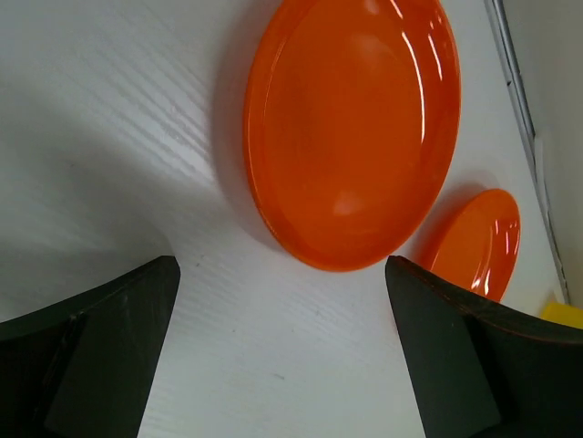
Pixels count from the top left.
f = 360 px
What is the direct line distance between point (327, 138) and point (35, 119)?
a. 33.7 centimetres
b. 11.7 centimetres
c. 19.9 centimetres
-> b
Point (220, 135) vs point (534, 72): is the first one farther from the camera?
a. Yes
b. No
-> b
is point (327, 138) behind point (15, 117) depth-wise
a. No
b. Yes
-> b
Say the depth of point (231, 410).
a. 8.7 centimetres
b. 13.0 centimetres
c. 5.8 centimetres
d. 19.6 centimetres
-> d
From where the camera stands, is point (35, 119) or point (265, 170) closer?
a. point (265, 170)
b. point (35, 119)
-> b
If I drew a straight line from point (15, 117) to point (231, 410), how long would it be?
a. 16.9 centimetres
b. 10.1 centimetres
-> a
